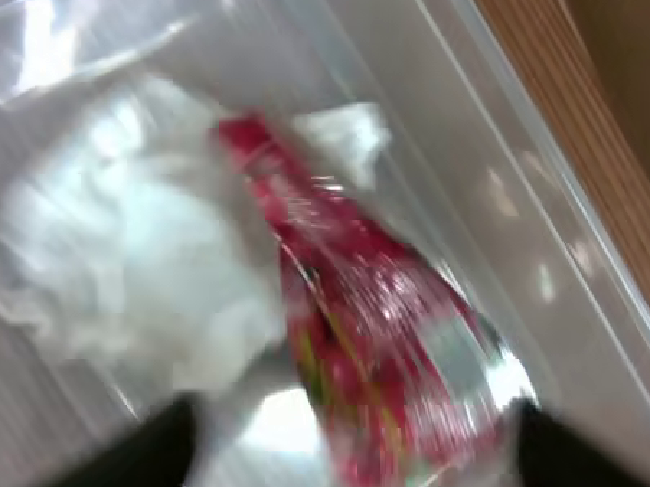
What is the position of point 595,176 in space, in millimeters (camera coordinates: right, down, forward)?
(161, -40, 266)

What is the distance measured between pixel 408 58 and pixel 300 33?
60 millimetres

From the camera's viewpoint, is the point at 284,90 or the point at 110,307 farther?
the point at 284,90

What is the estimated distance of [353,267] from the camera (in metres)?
0.18

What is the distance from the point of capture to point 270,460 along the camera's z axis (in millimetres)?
216

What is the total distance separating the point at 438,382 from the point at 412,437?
2.2 centimetres

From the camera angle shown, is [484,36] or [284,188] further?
[484,36]

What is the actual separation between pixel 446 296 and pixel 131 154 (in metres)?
0.15

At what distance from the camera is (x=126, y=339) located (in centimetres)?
20.8

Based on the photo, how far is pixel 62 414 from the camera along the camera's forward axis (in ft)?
0.71

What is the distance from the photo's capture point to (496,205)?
25.5 centimetres

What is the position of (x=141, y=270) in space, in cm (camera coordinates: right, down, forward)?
(-7.8, 1.2, 20.7)

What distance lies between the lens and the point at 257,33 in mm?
244

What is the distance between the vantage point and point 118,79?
233 millimetres

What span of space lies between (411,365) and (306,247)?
6.2 centimetres

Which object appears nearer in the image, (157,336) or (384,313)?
(384,313)

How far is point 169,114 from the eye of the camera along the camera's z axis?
21.3 centimetres
